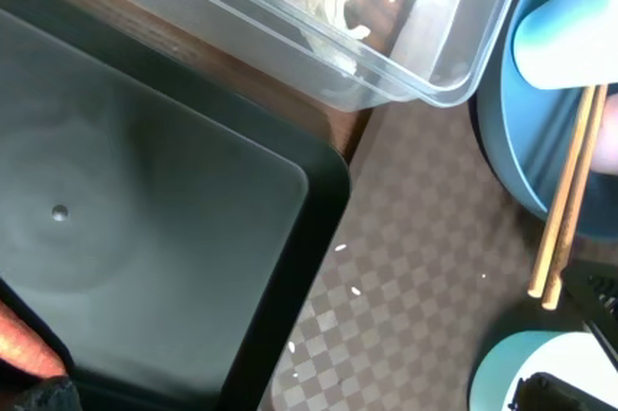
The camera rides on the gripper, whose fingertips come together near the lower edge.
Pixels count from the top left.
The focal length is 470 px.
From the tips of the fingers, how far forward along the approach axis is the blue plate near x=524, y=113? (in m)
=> about 0.281 m
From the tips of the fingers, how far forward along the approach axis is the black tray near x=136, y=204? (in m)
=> about 0.172 m
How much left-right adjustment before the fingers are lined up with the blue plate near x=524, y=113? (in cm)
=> 17.1 cm right
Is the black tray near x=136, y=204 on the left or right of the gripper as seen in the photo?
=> left
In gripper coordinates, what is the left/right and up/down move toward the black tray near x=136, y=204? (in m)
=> 0.088 m left, then 0.028 m down
